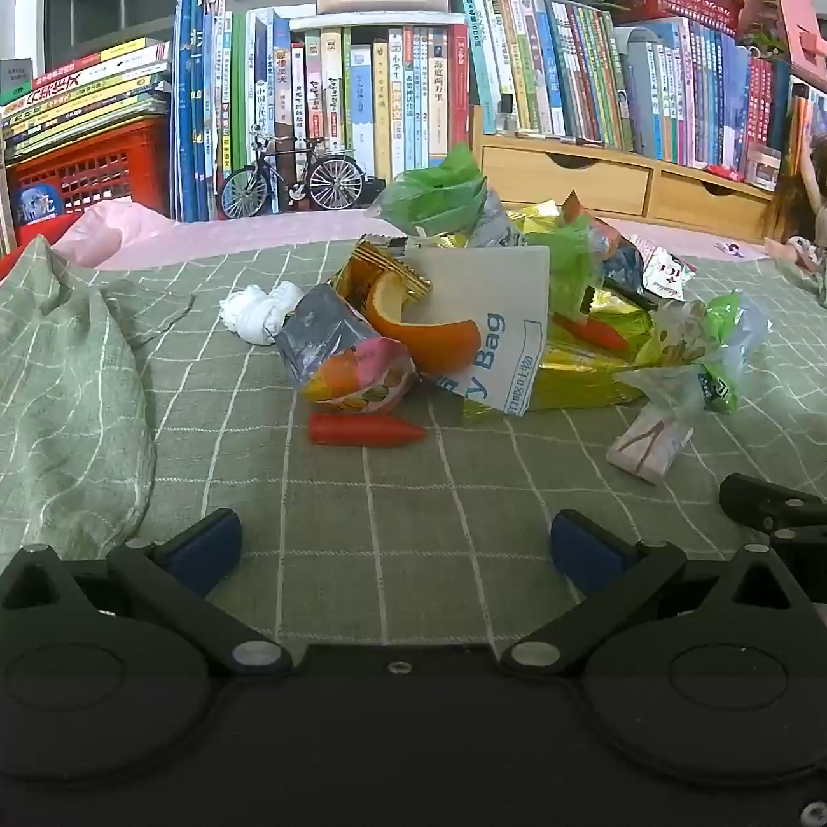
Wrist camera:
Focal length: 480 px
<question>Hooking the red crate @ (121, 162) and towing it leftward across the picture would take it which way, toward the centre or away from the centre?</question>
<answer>away from the centre</answer>
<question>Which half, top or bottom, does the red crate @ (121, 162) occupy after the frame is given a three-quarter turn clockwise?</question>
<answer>bottom</answer>
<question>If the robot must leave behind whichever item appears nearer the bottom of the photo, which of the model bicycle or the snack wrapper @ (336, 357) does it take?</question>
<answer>the model bicycle</answer>
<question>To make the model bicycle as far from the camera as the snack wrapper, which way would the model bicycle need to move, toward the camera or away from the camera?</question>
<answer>toward the camera</answer>
